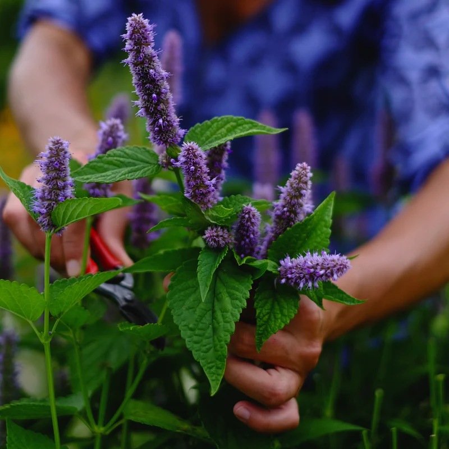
Please estimate how far the green leaf seen at (209, 313) lies from the purple flower seen at (151, 83). [centimetres]
16cm
Find the depth of the pruning shears seen at (119, 286). [centimetres]
60cm
Tell me the distance from the camera to the spot at (177, 305). [centimetres]
51cm
Distance from camera to the green leaf seen at (209, 313): does it exceed 40cm?
Yes
